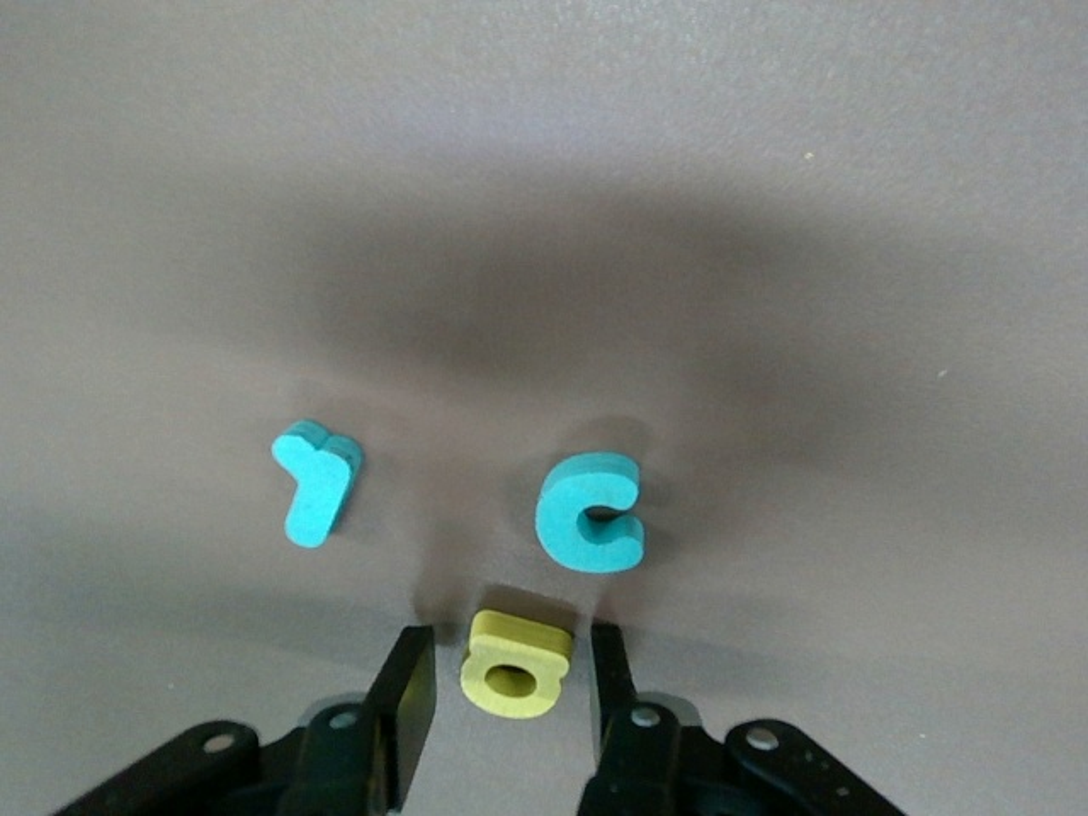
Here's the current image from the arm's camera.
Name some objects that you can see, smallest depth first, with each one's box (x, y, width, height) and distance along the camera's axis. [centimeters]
blue foam letter: [536, 452, 108, 121]; 12.9 cm
blue foam letter: [272, 420, 92, 127]; 13.2 cm

